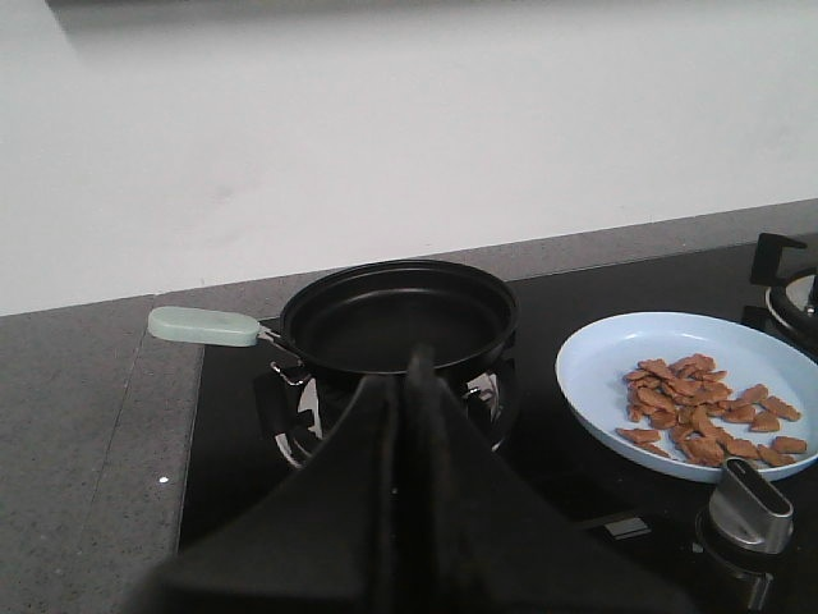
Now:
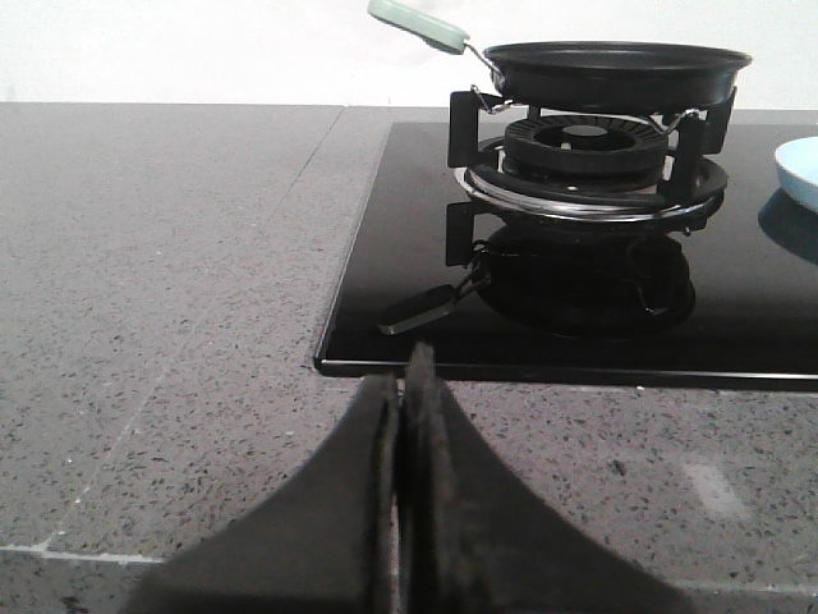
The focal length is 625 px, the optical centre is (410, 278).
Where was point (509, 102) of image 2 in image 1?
[309, 378]
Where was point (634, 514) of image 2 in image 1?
out of view
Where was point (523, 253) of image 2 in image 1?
hidden
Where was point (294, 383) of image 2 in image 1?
out of view
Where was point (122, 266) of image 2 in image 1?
out of view
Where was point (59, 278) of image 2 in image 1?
out of view
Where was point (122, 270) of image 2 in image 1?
out of view
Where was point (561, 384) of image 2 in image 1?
out of view
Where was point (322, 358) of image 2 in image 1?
out of view
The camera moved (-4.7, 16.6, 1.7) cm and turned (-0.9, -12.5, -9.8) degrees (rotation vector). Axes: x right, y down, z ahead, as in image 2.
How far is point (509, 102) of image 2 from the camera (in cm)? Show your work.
Match in image 1: (309, 378)
Lens distortion: small
Without the rotation = (309, 378) rotated by (0.9, 12.5, 9.8) degrees = (431, 360)
Parallax in y = 360 - 102 = 258 px
Pixels from centre = 360 - 278 = 82 px
Depth = (focal length * move down - pixels from centre * move ahead) / parallax = (625 * 16.6 - 82 * 1.7) / 258 = (10375 - 139.4) / 258 = 10235.6 / 258 = 39.7 cm
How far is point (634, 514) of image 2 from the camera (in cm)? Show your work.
Match in image 1: out of view, so can't triangulate
Estimated depth ~ 18.5 cm
